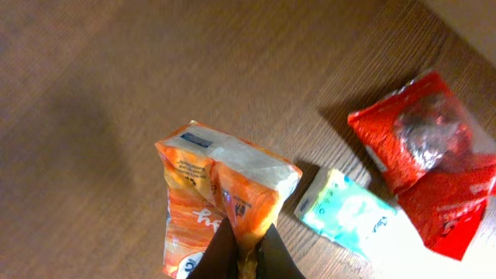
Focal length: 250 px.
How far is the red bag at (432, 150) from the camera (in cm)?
20.5
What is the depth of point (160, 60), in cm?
23.0
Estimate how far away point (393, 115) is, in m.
0.223
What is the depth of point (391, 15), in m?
0.261
